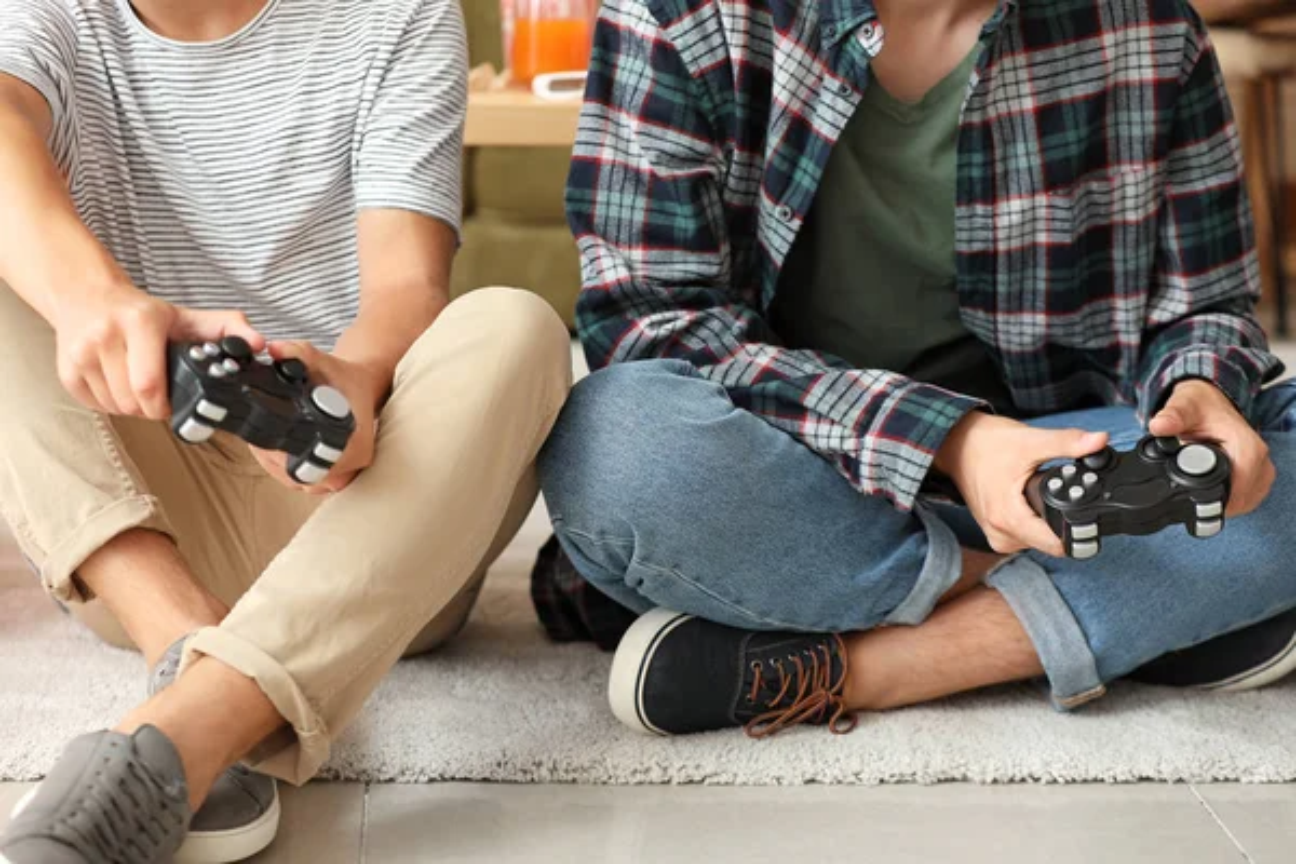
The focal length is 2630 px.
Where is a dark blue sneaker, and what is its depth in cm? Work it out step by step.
Location: (726, 679)
Endpoints: (612, 672), (843, 685)
Size in pixels = sqrt((843 - 612)^2 + (685 - 672)^2) = 231 px
Actual size ≈ 20.4 cm
Depth = focal length * actual size / size in pixels = 2630 * 20.4 / 231 = 232.3 cm
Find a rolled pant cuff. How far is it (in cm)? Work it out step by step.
Location: (279, 698)
Endpoints: (212, 627), (318, 772)
Size in pixels = sqrt((318 - 212)^2 + (772 - 627)^2) = 180 px
Actual size ≈ 14.0 cm
Depth = focal length * actual size / size in pixels = 2630 * 14.0 / 180 = 204.6 cm
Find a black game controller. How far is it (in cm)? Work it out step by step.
Location: (1135, 493)
Endpoints: (1033, 506), (1230, 476)
Size in pixels = sqrt((1230 - 1033)^2 + (506 - 476)^2) = 199 px
Actual size ≈ 16.1 cm
Depth = focal length * actual size / size in pixels = 2630 * 16.1 / 199 = 212.8 cm
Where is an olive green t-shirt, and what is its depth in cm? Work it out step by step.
Location: (888, 247)
Endpoints: (888, 96), (888, 368)
Size in pixels = 368 - 96 = 272 px
Actual size ≈ 25.2 cm
Depth = focal length * actual size / size in pixels = 2630 * 25.2 / 272 = 243.7 cm
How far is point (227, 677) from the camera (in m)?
2.040
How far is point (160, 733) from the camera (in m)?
1.999
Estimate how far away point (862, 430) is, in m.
2.277
